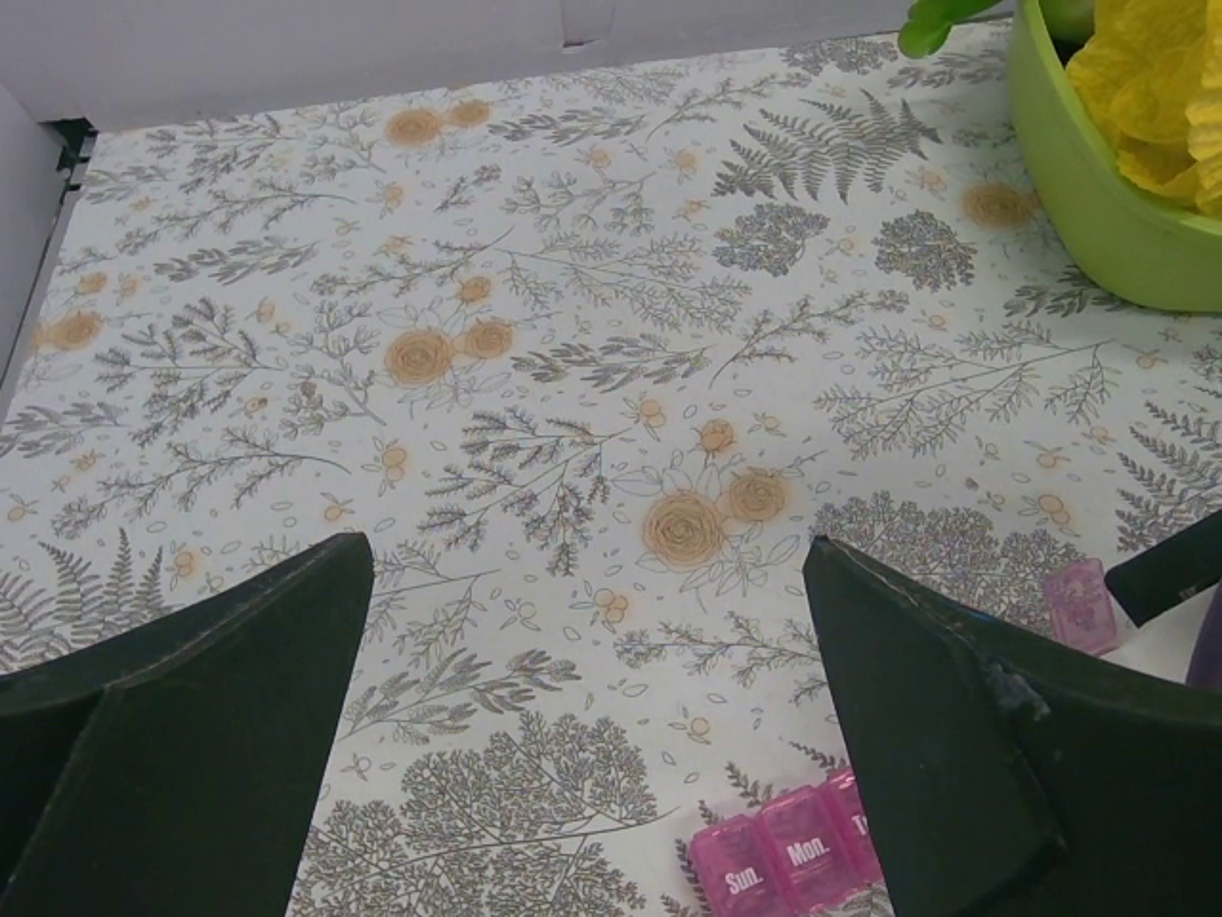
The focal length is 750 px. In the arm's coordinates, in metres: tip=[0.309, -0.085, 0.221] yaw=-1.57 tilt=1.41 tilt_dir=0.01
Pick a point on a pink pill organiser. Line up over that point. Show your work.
Pink pill organiser: at (787, 860)
Where the gripper would land: (611, 743)
Offset right in the picture ≈ 0.066 m
Offset up in the picture ≈ -0.047 m
Picture right, in the arm's axes = (cos(yaw), sin(yaw)) = (cos(-1.57), sin(-1.57)) = (0.001, -1.000)
Picture up, in the arm's axes = (-sin(yaw), cos(yaw)) = (1.000, 0.001)
Move = offset right × picture right + offset up × picture up = 0.066 × (0.001, -1.000) + (-0.047) × (1.000, 0.001) = (-0.047, -0.066) m
Target = tip + move = (0.309, -0.085) + (-0.047, -0.066) = (0.262, -0.151) m
Distance to move = √((-0.047)² + (-0.066)²) = 0.081 m
Lined up before moving (within 0.02 m)? 0.081 ≥ 0.02, so no
